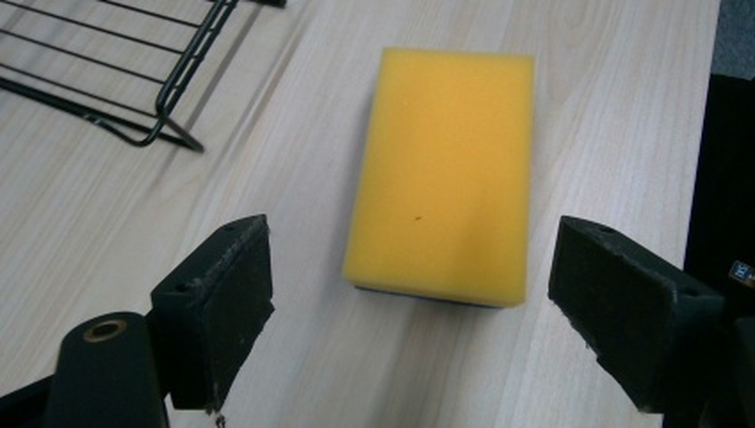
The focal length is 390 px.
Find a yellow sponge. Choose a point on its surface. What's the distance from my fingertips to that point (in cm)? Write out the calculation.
Where the fingertips would meet: at (410, 239), depth ≈ 11.4 cm
Yellow sponge: at (438, 222), depth ≈ 15.3 cm
Ahead = object depth − fingertip depth = 15.3 − 11.4 = 3.9 cm
Right of the fingertips ≈ 1.5 cm
Down from the fingertips ≈ -0.4 cm
Distance = √(ahead² + right² + down²) = √(3.9² + 1.5² + (-0.4)²) = 4.2 cm
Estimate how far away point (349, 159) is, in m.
0.203
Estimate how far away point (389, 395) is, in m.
0.166
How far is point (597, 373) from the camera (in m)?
0.162
